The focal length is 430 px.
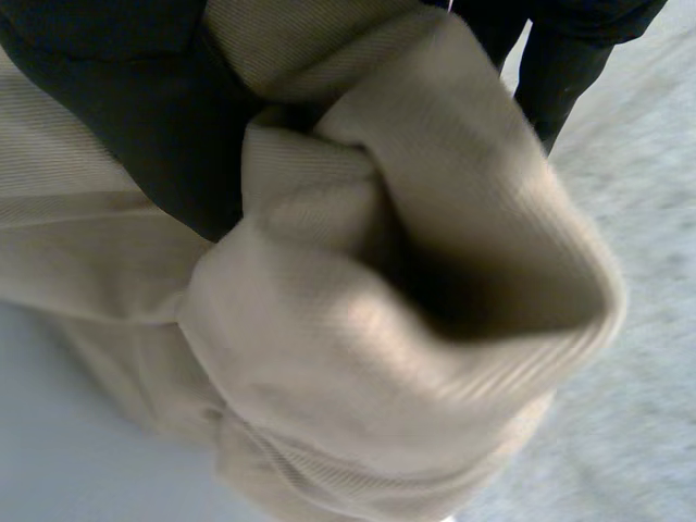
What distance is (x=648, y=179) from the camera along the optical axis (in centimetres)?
53.7

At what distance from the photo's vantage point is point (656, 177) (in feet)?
1.754

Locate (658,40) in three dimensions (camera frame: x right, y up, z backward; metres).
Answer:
(0.426, 0.294, -0.576)

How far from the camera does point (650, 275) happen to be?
1.671ft

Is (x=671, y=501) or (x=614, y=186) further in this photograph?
(x=614, y=186)

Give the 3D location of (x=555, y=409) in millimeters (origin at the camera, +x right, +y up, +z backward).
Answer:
(251, -181, -507)

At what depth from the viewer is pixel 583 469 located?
48.3 cm

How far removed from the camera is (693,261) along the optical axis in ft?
1.637

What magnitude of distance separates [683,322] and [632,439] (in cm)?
14.7

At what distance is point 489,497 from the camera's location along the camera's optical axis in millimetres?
505

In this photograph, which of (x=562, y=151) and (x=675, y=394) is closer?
(x=675, y=394)

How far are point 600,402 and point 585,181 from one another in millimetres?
279

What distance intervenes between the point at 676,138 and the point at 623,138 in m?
0.058

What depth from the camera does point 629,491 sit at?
1.524 ft

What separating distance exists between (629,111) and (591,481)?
0.467 m

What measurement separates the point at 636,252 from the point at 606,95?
0.738 feet

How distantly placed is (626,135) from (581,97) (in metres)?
0.082

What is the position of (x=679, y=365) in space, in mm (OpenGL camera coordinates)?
(378, -122, -478)

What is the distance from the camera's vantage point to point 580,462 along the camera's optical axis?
485 millimetres

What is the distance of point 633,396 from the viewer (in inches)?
19.08
